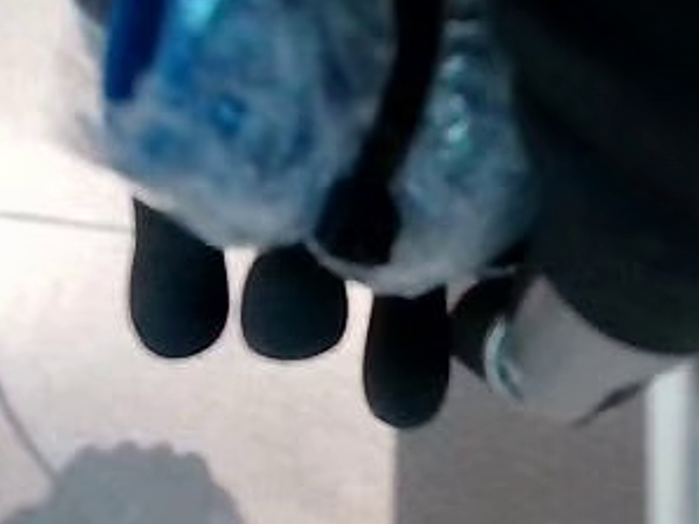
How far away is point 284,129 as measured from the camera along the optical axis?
3.27 inches

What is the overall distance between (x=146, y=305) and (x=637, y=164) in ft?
0.282

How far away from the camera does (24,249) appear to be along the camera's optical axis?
1.523ft

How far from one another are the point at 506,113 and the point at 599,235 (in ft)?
0.060

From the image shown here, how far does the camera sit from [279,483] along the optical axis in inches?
18.96

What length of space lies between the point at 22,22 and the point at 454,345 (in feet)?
1.498

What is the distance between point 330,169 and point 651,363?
1.90 inches

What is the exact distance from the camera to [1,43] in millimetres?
493

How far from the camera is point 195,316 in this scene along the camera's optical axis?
12.8 centimetres

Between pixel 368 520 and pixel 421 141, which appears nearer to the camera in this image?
pixel 421 141

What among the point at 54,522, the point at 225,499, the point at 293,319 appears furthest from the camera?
the point at 225,499

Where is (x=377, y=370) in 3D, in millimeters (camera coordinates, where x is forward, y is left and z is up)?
(133, -5, -20)

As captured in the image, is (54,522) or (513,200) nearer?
(513,200)

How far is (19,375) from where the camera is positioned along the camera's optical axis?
1.450ft

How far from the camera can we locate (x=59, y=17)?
1.676 ft

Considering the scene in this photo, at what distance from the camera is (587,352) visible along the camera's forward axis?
0.097 metres

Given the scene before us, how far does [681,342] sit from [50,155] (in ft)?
1.521

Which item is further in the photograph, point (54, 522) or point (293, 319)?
point (54, 522)

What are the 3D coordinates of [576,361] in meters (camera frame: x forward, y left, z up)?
(0.100, -0.031, -0.014)

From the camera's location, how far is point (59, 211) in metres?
0.478

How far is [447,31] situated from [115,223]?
1.419ft

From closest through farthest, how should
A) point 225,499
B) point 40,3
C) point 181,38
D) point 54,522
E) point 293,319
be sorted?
point 181,38, point 293,319, point 54,522, point 225,499, point 40,3

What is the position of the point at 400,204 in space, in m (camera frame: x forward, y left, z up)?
(0.090, -0.006, 0.006)
